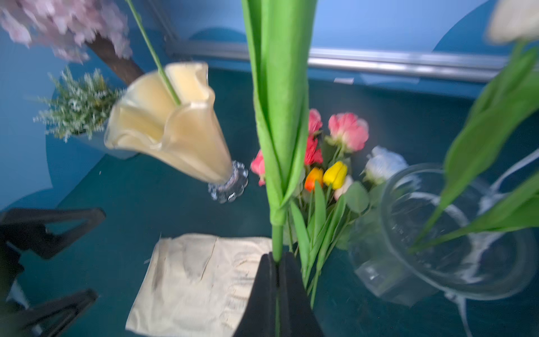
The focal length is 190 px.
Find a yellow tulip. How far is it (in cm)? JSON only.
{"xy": [335, 173], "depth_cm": 33.0}
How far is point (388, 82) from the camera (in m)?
0.458
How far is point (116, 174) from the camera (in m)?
0.515
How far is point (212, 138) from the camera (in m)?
0.264
